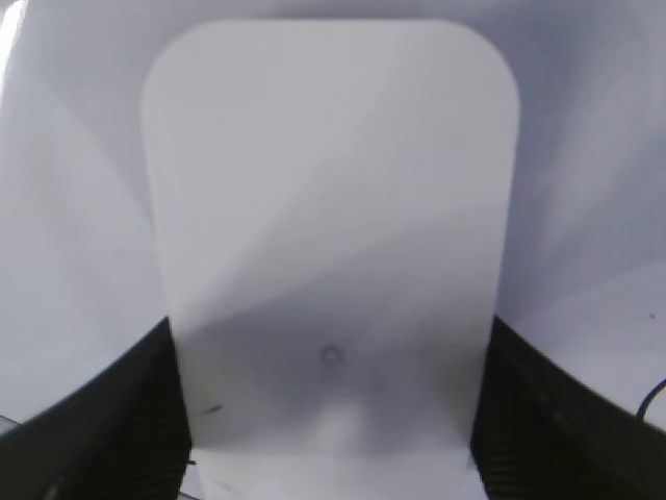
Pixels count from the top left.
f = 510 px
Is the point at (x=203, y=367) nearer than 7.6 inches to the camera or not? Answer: yes
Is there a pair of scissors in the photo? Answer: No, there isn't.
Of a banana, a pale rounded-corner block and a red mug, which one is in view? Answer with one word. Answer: Block
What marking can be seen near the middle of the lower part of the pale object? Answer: There is a small, faint round mark on it.
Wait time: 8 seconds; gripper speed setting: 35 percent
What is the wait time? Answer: The wait time is 8 seconds.
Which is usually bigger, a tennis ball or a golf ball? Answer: A tennis ball.
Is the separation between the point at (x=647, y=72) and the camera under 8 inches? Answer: yes
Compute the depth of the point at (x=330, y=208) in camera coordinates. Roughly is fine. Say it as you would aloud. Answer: three inches
